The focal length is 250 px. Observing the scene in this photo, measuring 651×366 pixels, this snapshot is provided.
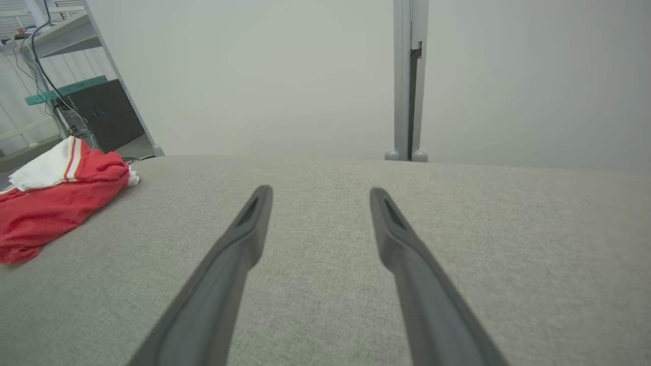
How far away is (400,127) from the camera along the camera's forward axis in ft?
2.113

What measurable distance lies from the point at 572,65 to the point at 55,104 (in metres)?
2.613

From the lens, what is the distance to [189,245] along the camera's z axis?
0.274 metres

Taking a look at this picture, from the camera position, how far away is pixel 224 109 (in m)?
0.816

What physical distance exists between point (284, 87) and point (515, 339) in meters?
0.693

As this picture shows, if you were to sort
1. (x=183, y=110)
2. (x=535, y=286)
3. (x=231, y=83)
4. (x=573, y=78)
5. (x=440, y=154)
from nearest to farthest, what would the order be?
(x=535, y=286)
(x=573, y=78)
(x=440, y=154)
(x=231, y=83)
(x=183, y=110)

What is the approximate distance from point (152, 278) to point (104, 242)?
5.02 inches

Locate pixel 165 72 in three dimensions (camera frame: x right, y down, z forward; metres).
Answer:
(-0.534, -0.359, 0.817)

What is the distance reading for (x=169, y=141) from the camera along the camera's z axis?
40.00 inches

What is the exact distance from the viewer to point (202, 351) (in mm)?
51

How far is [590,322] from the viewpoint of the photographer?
0.154 meters

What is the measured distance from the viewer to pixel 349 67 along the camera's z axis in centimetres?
60.4

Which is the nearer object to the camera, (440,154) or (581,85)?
(581,85)

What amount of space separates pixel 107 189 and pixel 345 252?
0.391 m

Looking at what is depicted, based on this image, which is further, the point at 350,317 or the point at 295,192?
the point at 295,192

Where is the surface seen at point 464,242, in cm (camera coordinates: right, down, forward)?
(12.8, 5.8, 22.5)

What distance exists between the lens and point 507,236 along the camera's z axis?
0.226m

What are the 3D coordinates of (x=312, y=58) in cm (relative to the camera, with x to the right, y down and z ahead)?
(-3.0, -30.5, 62.3)

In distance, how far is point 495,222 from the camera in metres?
0.242

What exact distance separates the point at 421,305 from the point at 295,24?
2.216ft

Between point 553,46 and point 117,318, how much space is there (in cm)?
75.6

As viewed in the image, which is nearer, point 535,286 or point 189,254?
point 535,286

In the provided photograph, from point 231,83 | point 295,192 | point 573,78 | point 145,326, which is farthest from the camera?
point 231,83
